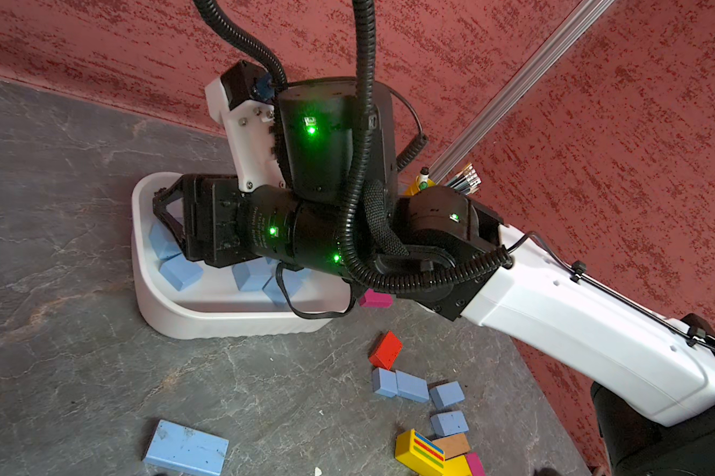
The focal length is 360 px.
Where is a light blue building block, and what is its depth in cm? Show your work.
Position in the image: (187, 451)
Edge pixels: (151, 440), (223, 463)
Apparent size = sqrt((223 - 151)^2 + (463 - 440)^2) = 76 px
Real size ≈ 6.0 cm
Distance from the camera = focal length * real size / apparent size = 360 * 6.0 / 76 = 28.4 cm
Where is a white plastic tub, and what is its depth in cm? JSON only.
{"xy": [202, 318], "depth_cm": 31.2}
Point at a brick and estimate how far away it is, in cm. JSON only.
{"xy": [445, 395], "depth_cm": 54.7}
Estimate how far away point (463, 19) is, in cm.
61.0
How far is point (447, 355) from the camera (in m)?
0.631
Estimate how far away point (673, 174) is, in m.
0.652
